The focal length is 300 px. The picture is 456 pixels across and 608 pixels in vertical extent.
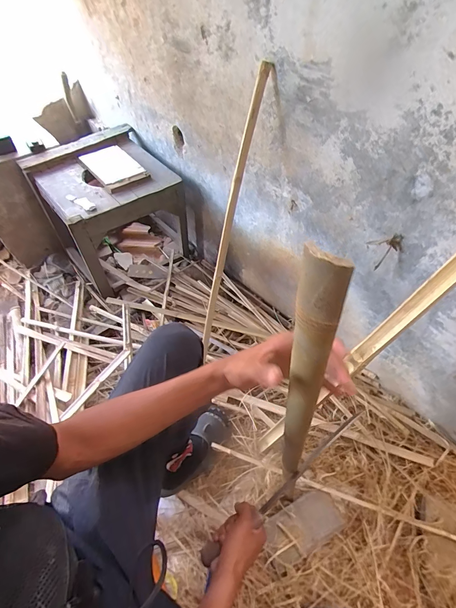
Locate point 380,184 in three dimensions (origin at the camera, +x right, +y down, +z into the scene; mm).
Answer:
(311, -244, 619)

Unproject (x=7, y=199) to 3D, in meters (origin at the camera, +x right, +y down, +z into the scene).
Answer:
(-0.775, -0.368, 1.071)

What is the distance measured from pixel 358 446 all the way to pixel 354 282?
1.546 feet

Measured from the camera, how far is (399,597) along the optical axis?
0.66 metres

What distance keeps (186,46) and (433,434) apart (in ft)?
4.10

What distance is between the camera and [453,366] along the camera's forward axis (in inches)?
28.88

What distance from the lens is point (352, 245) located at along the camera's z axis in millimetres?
754

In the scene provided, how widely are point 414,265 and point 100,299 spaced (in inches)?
41.36

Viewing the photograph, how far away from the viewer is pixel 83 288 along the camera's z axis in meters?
1.22

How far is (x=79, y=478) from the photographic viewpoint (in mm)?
499

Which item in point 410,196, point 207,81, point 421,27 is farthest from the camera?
point 207,81

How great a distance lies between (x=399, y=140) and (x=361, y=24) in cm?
19.3

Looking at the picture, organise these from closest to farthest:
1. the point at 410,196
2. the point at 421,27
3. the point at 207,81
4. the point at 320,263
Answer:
the point at 320,263 → the point at 421,27 → the point at 410,196 → the point at 207,81

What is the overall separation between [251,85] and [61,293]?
995mm

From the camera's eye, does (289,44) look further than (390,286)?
No

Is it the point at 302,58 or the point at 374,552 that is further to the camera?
the point at 374,552

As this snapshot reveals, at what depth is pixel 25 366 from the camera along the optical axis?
39.84 inches

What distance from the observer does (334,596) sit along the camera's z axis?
2.161 ft

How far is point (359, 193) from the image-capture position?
0.67m

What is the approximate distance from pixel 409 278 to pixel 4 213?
130.9 cm

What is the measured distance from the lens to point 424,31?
448mm

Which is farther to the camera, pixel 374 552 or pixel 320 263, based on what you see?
pixel 374 552

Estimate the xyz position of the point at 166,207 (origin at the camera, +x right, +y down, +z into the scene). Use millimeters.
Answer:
(-216, -337, 1066)
